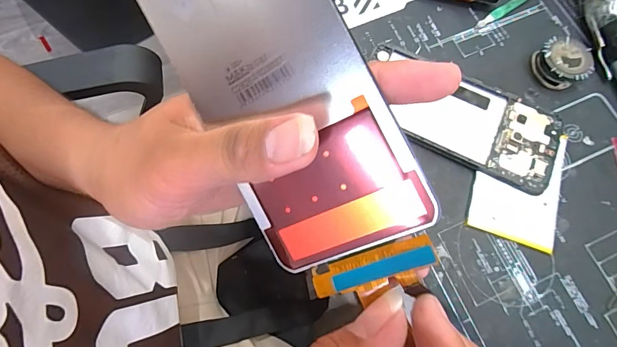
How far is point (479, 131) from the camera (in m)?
0.302
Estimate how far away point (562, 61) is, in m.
0.308
